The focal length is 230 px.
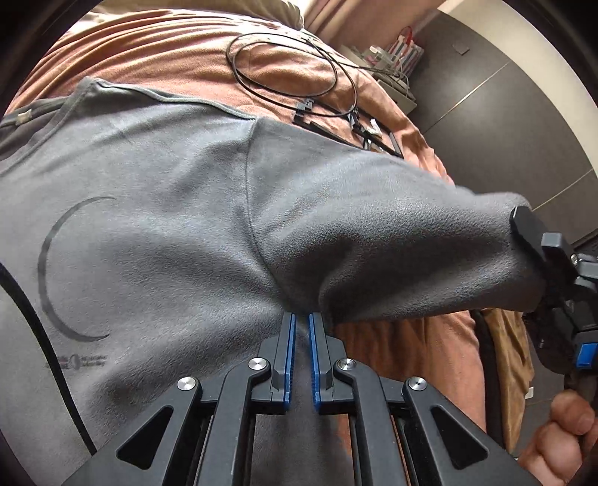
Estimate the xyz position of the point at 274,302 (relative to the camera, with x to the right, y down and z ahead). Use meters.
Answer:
(-0.015, 0.024, 0.127)

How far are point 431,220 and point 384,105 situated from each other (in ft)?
1.25

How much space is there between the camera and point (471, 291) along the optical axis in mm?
76

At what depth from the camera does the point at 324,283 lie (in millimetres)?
119

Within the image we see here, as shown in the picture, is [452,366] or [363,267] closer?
[363,267]

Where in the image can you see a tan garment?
(501, 337)

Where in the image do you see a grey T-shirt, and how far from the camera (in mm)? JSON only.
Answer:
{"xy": [150, 243], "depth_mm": 110}

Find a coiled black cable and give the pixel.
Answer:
(292, 64)

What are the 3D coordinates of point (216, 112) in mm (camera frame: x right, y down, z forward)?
(-80, -139, 175)

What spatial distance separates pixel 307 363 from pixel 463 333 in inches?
8.82

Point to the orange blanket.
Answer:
(150, 49)

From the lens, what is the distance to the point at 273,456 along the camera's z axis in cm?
8.7

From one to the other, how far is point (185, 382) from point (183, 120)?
197mm

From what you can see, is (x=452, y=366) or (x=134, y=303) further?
(x=452, y=366)

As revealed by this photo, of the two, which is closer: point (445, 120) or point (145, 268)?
point (145, 268)

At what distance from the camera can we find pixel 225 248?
127 mm

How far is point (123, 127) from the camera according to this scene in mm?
124

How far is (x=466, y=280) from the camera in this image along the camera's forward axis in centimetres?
7.8

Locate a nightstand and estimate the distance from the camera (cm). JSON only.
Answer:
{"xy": [398, 95], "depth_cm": 90.7}

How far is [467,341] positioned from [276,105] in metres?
0.38

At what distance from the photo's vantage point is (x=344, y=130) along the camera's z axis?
0.880ft

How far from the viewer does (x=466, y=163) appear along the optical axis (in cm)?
93.2
